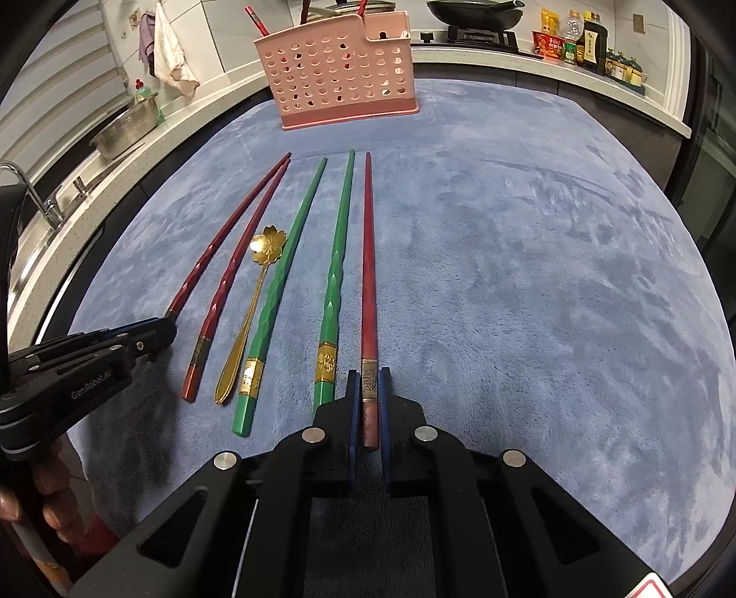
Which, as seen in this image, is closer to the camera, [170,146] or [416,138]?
[416,138]

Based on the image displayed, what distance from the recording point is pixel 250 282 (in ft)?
0.561

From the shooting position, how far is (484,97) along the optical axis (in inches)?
12.39

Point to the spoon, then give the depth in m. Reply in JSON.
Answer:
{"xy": [250, 313], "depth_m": 0.158}

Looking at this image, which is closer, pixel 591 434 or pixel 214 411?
pixel 591 434

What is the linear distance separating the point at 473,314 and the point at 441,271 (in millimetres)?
31

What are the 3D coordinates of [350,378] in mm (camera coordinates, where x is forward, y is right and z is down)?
(114, -8, 28)

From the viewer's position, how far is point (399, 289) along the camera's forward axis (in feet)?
0.489

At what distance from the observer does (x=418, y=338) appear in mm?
132

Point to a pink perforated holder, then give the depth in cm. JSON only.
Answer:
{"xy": [342, 69], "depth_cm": 24.1}

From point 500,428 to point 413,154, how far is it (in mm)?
225

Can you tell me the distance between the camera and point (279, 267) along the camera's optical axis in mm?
167

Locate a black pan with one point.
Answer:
[478,14]

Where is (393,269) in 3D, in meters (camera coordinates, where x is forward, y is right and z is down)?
(0.157, 0.013, -0.022)

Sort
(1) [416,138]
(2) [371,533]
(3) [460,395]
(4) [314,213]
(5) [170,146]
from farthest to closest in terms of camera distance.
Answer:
1. (5) [170,146]
2. (1) [416,138]
3. (4) [314,213]
4. (3) [460,395]
5. (2) [371,533]

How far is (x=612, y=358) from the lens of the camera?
0.104 meters

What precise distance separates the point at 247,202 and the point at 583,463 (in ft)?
0.958

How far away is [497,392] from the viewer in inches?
4.37

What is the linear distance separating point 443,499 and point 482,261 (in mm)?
129

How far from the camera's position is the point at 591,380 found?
102mm
